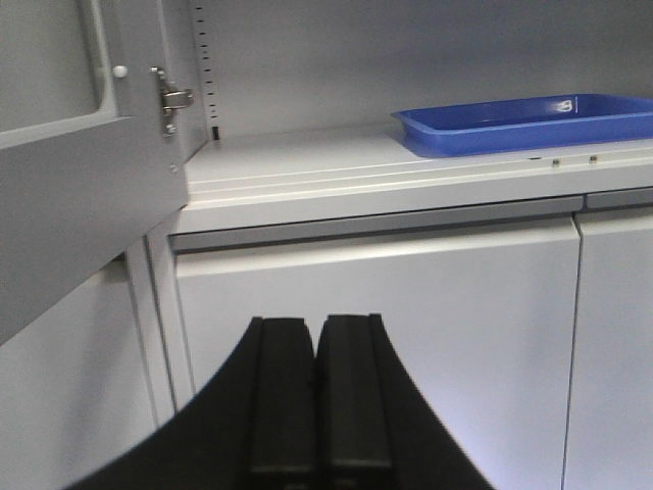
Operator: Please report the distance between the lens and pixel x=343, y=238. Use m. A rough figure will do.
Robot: 0.53 metres.
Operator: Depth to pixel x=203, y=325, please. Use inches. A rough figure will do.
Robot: 21 inches.
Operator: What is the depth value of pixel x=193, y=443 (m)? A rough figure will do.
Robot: 0.07 metres.
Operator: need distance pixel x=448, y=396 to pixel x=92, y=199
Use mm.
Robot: 458 millimetres.
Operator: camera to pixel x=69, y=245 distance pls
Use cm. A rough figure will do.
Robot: 29 centimetres.
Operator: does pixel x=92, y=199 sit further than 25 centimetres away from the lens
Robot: Yes.
